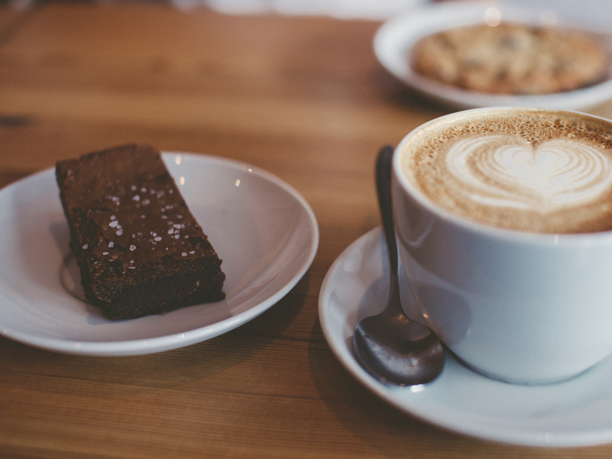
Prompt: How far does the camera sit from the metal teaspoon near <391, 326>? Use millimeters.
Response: About 252 millimeters

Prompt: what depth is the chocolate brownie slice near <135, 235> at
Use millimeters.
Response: About 287 millimeters

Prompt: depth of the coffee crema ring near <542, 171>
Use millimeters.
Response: About 252 millimeters

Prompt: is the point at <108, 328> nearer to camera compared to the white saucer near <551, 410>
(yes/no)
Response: No

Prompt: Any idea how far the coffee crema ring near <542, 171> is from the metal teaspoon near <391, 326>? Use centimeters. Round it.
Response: About 8 centimeters

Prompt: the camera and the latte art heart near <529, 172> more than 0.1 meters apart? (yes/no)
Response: Yes

